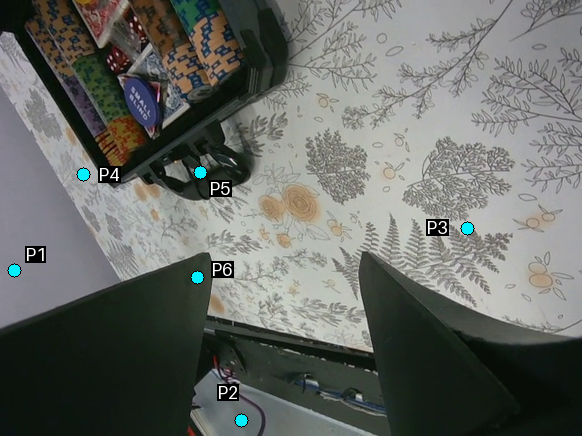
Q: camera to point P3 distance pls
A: 24.6 centimeters
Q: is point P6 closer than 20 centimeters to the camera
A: yes
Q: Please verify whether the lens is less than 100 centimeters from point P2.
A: yes
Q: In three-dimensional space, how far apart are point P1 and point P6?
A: 77.7 centimeters
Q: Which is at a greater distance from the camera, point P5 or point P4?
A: point P4
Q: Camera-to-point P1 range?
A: 70.0 centimeters
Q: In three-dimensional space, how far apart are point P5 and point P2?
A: 59.0 centimeters
